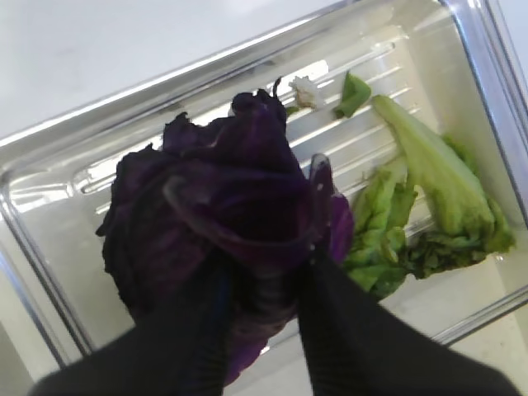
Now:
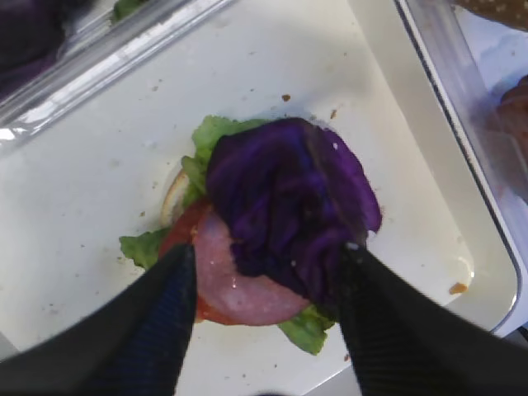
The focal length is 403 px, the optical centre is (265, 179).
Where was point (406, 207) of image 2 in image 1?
out of view
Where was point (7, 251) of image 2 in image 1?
out of view
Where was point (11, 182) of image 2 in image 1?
out of view
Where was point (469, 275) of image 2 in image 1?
out of view
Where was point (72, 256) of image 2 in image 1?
out of view
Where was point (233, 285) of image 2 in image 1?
out of view
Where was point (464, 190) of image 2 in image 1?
out of view
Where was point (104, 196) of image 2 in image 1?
out of view
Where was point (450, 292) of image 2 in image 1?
out of view
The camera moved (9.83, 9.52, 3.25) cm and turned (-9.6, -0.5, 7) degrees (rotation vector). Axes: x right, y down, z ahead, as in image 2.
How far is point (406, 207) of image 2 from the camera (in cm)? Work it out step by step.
In image 1: out of view, so can't triangulate
Depth ≈ 22.0 cm
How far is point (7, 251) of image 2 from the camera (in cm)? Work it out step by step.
In image 1: out of view, so can't triangulate
Depth ≈ 19.5 cm
